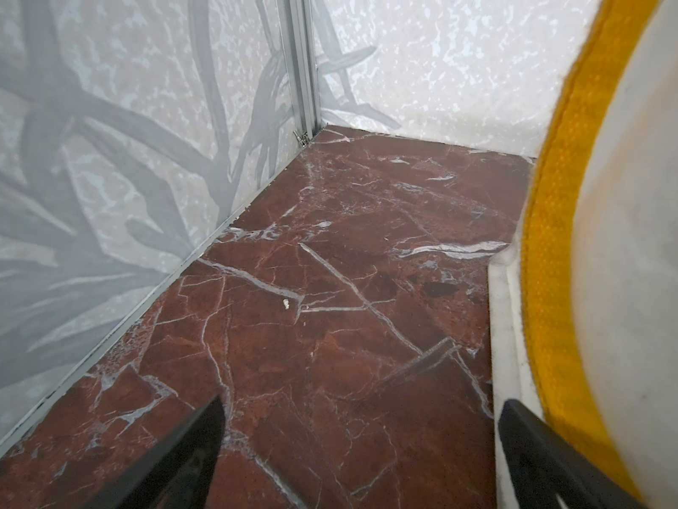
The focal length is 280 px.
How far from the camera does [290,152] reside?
0.470 metres

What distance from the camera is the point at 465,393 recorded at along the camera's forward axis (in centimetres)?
16.9

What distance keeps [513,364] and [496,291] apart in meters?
0.056

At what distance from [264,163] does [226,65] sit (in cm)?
12.2

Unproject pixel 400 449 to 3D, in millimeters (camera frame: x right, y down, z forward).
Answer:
(34, 100, 154)

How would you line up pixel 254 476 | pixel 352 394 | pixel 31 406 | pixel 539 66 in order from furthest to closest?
pixel 539 66 > pixel 31 406 > pixel 352 394 > pixel 254 476

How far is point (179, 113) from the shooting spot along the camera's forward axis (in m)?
0.287

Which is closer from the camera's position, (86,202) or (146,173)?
(86,202)

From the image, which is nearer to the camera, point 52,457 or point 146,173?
point 52,457

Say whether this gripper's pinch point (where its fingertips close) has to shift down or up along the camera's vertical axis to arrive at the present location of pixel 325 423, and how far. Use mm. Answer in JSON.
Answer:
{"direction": "down", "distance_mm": 41}

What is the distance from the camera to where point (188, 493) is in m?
0.085

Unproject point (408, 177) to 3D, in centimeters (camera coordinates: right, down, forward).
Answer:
(8.3, -8.5, 32.9)

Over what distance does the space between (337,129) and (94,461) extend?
39.7cm

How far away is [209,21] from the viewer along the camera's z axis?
0.292 metres

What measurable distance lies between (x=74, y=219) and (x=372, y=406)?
25.3 centimetres

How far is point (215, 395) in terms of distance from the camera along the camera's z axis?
0.598 feet

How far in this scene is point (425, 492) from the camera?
0.141 meters

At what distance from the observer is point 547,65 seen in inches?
12.30

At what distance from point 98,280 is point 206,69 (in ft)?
0.699

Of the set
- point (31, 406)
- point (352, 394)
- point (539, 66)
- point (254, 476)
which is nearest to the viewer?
point (254, 476)

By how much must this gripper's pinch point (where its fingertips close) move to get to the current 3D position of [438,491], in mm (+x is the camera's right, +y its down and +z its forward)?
(43, 62, 45)

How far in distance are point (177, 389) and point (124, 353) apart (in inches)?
1.98

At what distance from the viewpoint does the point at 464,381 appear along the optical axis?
0.570 ft

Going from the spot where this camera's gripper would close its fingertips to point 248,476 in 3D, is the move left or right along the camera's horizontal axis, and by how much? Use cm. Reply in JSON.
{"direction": "left", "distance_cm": 5.4}

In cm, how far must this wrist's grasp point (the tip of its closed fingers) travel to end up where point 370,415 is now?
8.1

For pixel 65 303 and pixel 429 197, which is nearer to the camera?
pixel 65 303

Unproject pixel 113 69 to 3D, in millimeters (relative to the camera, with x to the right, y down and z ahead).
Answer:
(-171, -133, 231)
